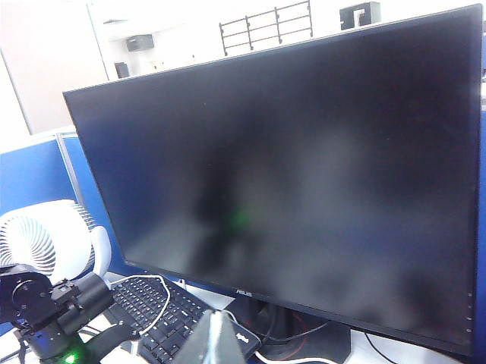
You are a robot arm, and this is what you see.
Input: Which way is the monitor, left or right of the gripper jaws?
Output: right
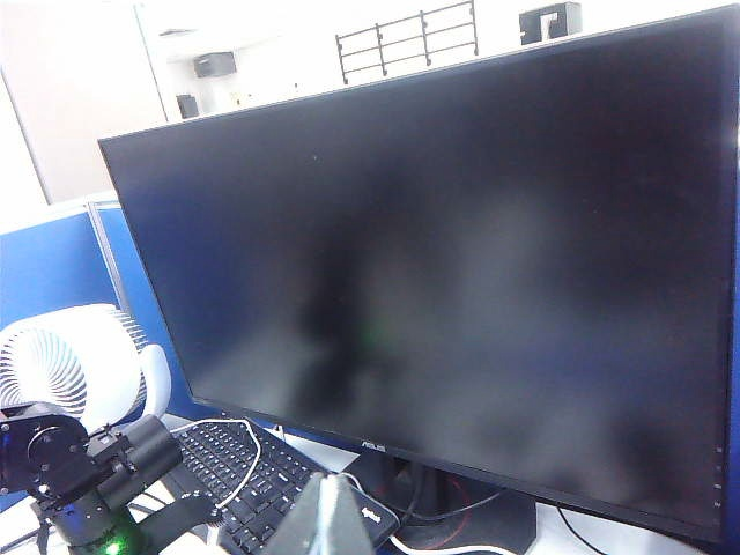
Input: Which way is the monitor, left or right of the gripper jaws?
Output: right
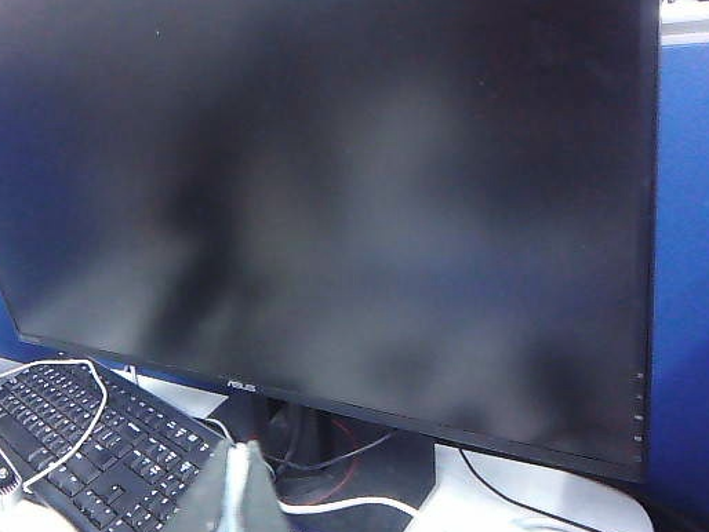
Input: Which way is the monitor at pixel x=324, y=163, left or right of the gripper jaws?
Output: right
